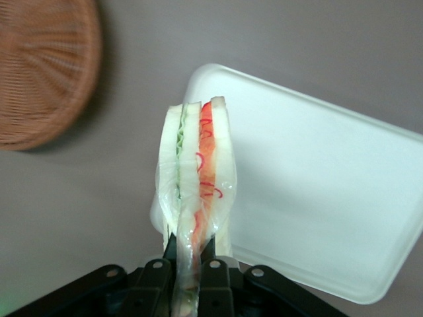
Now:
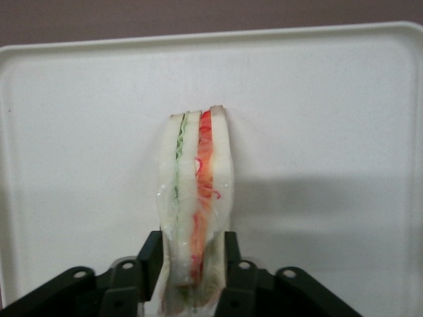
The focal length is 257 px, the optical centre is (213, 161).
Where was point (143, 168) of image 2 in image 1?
[268, 164]
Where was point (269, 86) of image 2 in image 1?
[359, 148]
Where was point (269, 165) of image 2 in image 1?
[338, 190]
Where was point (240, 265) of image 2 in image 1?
on the gripper
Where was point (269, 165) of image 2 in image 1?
[338, 189]
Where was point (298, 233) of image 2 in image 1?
[336, 231]
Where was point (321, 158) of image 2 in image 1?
[367, 197]
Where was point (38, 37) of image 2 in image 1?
[239, 64]
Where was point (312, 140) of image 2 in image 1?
[367, 186]
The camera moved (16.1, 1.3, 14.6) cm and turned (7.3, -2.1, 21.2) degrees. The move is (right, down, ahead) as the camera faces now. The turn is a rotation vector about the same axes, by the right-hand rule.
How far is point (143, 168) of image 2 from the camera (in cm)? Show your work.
Same point in image 1: (268, 164)
Lens distortion: small
Without the rotation = (268, 164) rotated by (-7.3, 2.1, -21.2) degrees = (281, 174)
Disparity in x = 281 - 143 = 138 px
Pixels from centre = 281 - 213 = 68 px
Depth = (focal length · move right - pixels from centre · move ahead) / disparity = (257 · 16.1 - 68 · 14.6) / 138 = (4137.7 - 992.8) / 138 = 3144.9 / 138 = 22.8 cm
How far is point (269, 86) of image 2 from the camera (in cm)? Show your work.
Same point in image 1: (359, 148)
Lens distortion: small
Without the rotation = (359, 148) rotated by (-7.3, 2.1, -21.2) degrees = (361, 126)
Disparity in x = 361 - 269 = 92 px
Pixels from centre = 361 - 213 = 148 px
Depth = (focal length · move right - pixels from centre · move ahead) / disparity = (257 · 16.1 - 148 · 14.6) / 92 = (4137.7 - 2160.8) / 92 = 1976.9 / 92 = 21.5 cm
